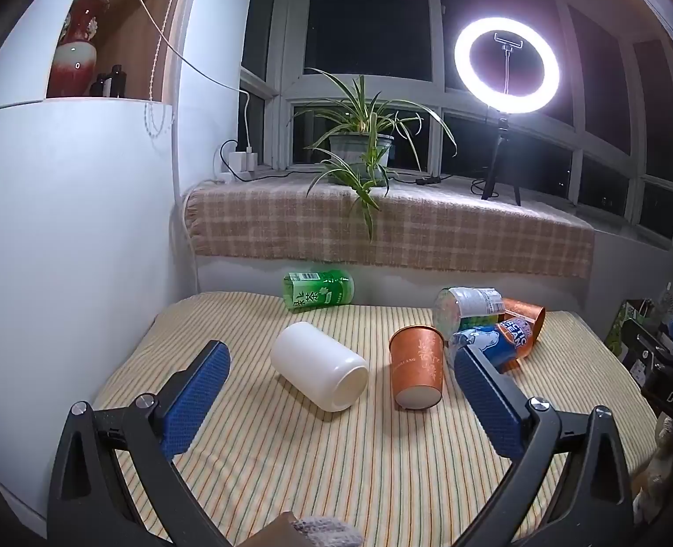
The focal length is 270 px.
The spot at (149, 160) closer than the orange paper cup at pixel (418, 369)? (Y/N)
N

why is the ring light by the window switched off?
it's actually switched on and glowing white.

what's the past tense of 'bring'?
brought

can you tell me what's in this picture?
a gripper's two jaws reach toward some cups and containers on a cloth-covered surface, with a leafy plant and a lit ring light by the windows behind.

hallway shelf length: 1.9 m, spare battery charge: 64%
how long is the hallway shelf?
1.9 m

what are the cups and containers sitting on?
a striped cloth

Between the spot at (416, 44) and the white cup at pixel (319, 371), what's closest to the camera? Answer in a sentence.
The nearer one is the white cup at pixel (319, 371).

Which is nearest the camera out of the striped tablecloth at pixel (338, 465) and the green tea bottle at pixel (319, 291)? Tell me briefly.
The striped tablecloth, I think.

